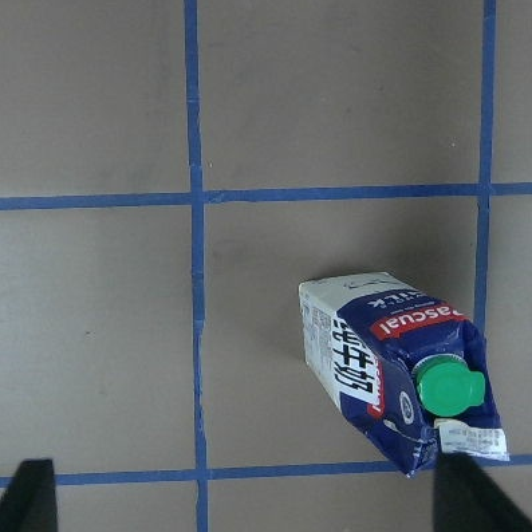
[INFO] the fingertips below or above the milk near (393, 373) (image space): below
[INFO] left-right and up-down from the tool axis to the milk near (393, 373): 9.9 centimetres to the right and 3.1 centimetres down
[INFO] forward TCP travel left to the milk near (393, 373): 18.6 centimetres
